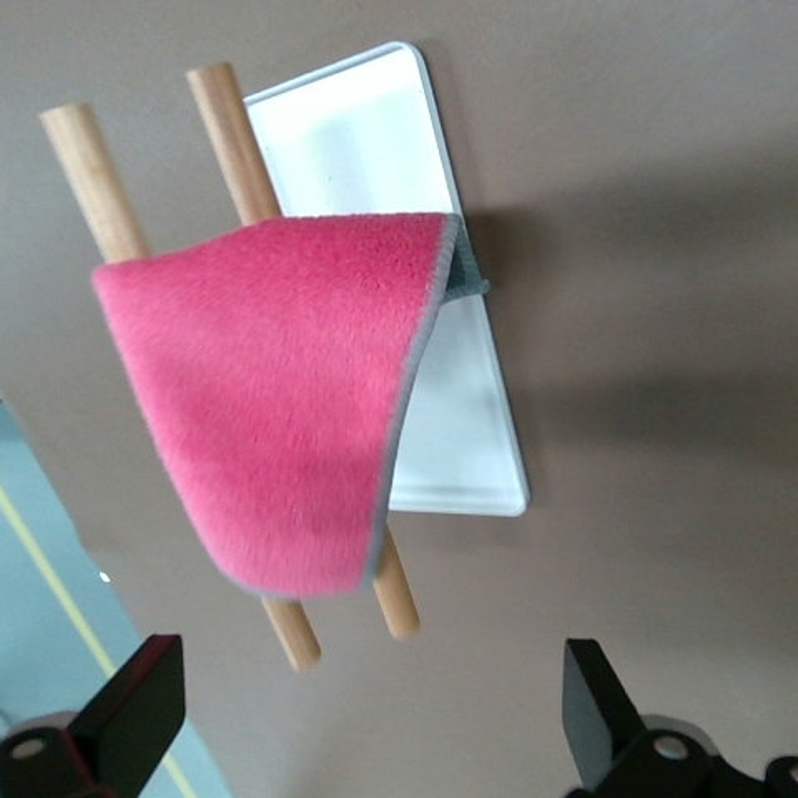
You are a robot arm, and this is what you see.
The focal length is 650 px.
Increasing the gripper's distance from the magenta-red cloth at (280, 399) requires a lateral move to the right.
The magenta-red cloth at (280, 399) reaches the small white tray at (363, 150) after moving, by the camera's directions, 0.025 meters right, 0.120 meters up and 0.069 meters forward.
